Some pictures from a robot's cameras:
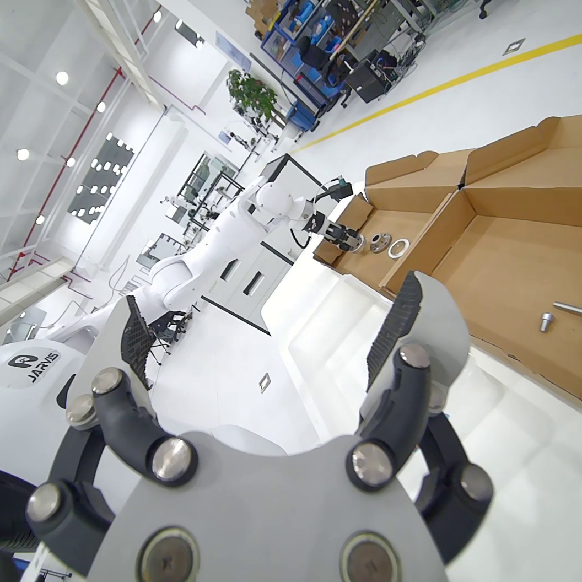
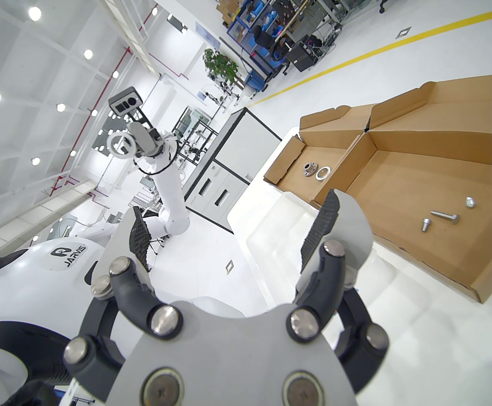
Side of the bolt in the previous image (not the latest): right.
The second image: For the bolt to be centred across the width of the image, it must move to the right.
